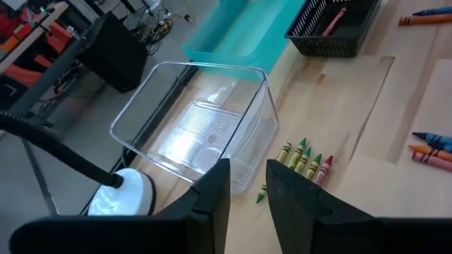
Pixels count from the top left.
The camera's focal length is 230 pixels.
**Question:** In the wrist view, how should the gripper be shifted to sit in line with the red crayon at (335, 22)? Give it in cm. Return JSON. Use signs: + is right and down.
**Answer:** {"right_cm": 17.1, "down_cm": -9.5}

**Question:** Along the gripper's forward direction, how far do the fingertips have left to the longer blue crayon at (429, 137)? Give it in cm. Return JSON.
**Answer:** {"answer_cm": 12.9}

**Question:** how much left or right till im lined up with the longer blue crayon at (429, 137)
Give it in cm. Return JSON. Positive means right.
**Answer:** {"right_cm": 20.5}

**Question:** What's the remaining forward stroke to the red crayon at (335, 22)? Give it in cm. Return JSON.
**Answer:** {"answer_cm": 32.9}

